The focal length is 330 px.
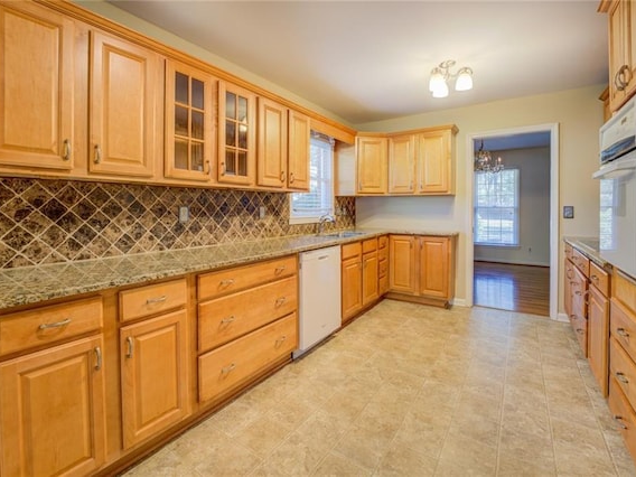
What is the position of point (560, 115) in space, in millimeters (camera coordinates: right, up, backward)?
(2603, 1321, -3599)

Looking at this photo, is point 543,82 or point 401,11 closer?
point 401,11

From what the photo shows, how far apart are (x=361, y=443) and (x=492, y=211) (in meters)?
7.28

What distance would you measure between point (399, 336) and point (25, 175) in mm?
3006

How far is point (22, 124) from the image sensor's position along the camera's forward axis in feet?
4.47

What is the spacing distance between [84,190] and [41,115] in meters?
0.51

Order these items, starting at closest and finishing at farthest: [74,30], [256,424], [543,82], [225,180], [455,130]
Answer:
[74,30] → [256,424] → [225,180] → [543,82] → [455,130]

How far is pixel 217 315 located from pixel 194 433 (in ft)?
2.13

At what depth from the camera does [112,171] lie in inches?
65.9

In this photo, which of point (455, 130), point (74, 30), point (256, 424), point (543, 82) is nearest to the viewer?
point (74, 30)

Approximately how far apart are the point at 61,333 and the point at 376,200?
4083mm

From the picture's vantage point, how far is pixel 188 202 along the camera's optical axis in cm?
241

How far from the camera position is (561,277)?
3646 mm

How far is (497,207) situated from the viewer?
7613 millimetres

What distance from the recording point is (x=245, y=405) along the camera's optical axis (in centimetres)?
205

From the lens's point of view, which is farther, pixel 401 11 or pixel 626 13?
pixel 401 11

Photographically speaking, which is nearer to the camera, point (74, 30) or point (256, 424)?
point (74, 30)

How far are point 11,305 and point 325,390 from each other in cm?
178

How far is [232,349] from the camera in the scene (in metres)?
2.02

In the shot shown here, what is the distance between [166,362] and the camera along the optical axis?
1.64 m

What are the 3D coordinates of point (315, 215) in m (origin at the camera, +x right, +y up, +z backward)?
(-0.04, 0.28, -3.98)

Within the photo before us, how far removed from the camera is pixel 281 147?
284 centimetres

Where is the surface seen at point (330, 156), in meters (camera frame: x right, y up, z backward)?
(0.16, 1.09, -4.31)
